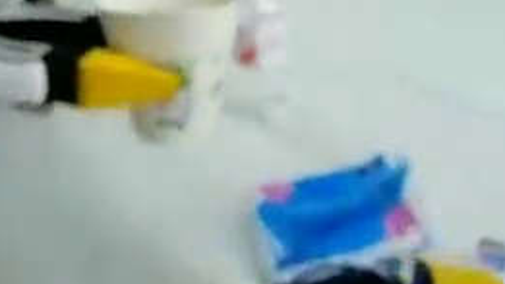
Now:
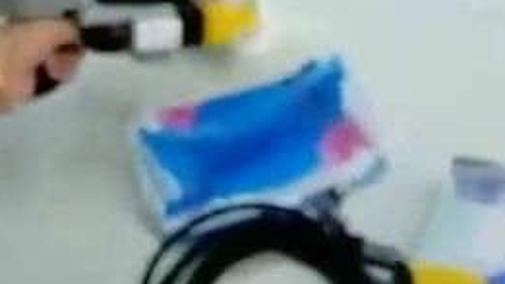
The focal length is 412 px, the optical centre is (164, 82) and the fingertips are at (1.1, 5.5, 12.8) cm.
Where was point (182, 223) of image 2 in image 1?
[287, 275]
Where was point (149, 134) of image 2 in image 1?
[262, 207]
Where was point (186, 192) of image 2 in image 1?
[287, 251]
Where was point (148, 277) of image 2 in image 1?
out of view
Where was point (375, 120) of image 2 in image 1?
[424, 207]
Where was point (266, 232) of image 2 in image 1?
out of view
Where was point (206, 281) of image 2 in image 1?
out of view
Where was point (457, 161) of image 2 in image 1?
[482, 242]
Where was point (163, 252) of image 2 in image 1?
out of view
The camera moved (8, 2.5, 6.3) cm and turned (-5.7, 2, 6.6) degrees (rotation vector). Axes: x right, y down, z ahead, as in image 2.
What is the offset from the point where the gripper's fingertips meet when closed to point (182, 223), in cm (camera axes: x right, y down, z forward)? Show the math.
Same point in image 1: (287, 275)
Lens distortion: too large to triangulate
Depth by eye ≈ 20.8 cm
Right of the camera ≈ 1.0 cm
Down from the camera ≈ 7.4 cm
From the fingertips = (right, down, depth) - fingertips = (1.0, 7.4, 20.8) - (1.1, 5.5, 12.8) = (-0.1, 1.9, 8.0) cm
Between the fingers? no
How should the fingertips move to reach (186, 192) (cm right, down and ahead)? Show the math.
Same point in image 1: (287, 251)
Lens distortion: too large to triangulate
Depth by eye ≈ 22.1 cm
Right of the camera = (x - centre x) * depth / focal length = (186 - 164) * 22.1 / 412 = 1.2 cm
Down from the camera = (y - centre y) * depth / focal length = (192 - 82) * 22.1 / 412 = 5.9 cm
From the fingertips = (right, down, depth) - fingertips = (1.2, 5.9, 22.1) - (1.1, 5.5, 12.8) = (0.1, 0.4, 9.3) cm
Between the fingers? no
